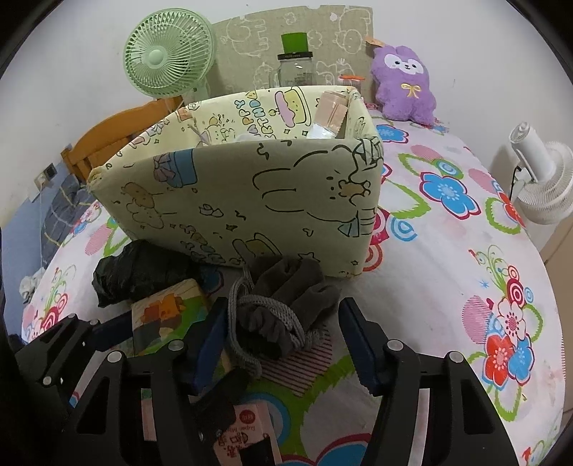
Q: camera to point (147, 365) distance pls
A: approximately 6 centimeters
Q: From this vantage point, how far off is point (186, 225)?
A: approximately 13 centimeters
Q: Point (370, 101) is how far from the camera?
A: approximately 45 centimeters
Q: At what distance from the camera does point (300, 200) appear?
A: approximately 10 centimeters
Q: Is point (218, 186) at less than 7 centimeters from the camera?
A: no
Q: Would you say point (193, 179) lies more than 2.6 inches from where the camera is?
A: yes
